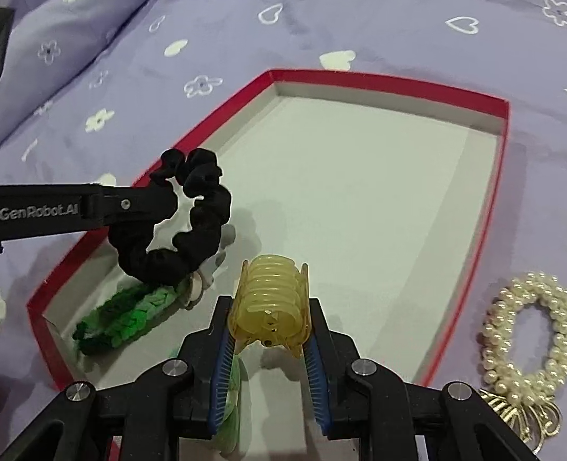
1. Which is more close to camera, the surface at (449, 140) or the surface at (33, 159)?
the surface at (449, 140)
2. From this vantage point, how far off is the surface at (430, 312)?
about 133 mm
3. Where along the depth axis is the surface at (338, 359), counting from the camera?
about 84 mm
4. What is the distance between the surface at (449, 140) and the surface at (433, 266), measured point to point?
about 101 mm
5. closer one? the surface at (202, 457) / the surface at (296, 186)
the surface at (202, 457)
6. What's the length of the vector from the surface at (338, 359) to the surface at (430, 312)?
about 71 mm
7. Could you work out the distance between the surface at (33, 159) and the surface at (202, 457)?
about 419 mm
